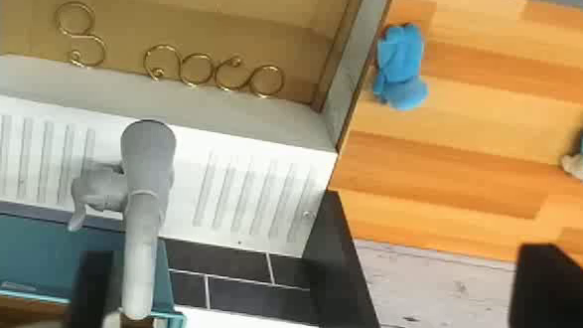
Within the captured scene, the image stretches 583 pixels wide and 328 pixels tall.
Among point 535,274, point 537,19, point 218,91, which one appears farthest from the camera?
point 218,91

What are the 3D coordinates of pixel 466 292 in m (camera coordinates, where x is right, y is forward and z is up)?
(0.166, 0.721, -0.124)

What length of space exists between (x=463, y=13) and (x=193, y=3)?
241mm

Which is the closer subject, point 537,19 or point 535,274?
point 535,274

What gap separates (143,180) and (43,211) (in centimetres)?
23.7

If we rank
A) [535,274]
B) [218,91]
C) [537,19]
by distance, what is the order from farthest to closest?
1. [218,91]
2. [537,19]
3. [535,274]

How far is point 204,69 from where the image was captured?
2.357 ft

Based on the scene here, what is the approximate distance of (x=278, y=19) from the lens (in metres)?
0.70

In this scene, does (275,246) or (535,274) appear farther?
(275,246)

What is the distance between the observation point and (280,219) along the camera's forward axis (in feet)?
2.31

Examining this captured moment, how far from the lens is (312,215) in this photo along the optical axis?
0.71m

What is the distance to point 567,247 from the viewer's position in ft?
2.49

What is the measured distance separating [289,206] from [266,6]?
0.19 metres

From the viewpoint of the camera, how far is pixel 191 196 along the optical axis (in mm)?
684

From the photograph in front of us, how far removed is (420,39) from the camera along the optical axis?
623mm

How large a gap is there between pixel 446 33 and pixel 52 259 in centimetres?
37.8

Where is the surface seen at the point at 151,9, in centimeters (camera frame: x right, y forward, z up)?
(-13.2, 68.2, 14.5)

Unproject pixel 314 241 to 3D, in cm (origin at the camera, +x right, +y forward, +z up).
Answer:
(2.1, 70.9, -7.5)

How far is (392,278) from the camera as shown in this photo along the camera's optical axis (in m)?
0.71

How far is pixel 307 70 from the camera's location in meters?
0.73

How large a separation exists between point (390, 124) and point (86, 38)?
0.973 feet

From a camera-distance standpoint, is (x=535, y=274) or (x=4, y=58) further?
(x=4, y=58)

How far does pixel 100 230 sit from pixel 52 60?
0.579 feet
